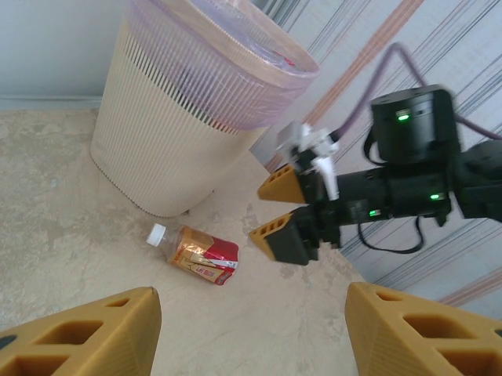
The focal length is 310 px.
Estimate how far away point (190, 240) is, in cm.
42.6
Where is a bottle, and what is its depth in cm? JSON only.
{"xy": [194, 251], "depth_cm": 42.2}
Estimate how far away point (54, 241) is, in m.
0.377
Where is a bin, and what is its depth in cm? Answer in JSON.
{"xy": [185, 117], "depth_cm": 37.4}
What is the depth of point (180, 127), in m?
0.384
